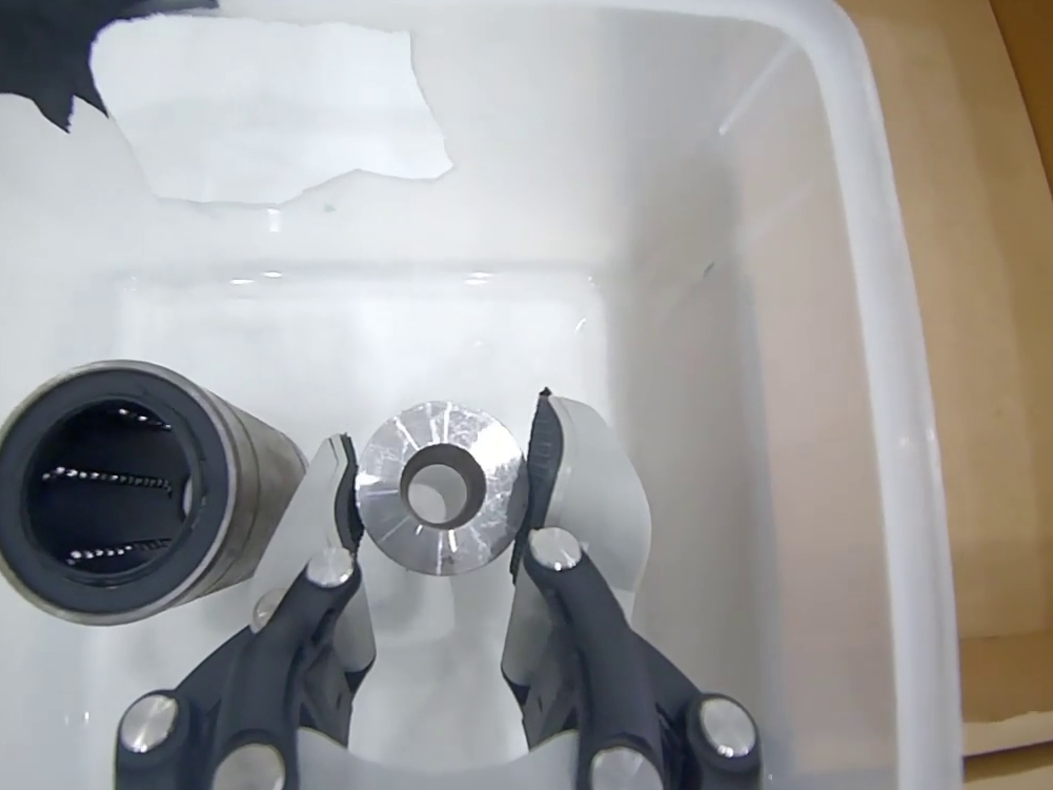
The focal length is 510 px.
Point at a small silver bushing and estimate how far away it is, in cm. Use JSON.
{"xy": [488, 462], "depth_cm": 11.3}
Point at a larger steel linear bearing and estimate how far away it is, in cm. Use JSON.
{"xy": [246, 483], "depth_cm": 10.0}
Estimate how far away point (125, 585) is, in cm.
9.3
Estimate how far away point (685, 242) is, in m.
0.131
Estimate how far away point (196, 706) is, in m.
0.072
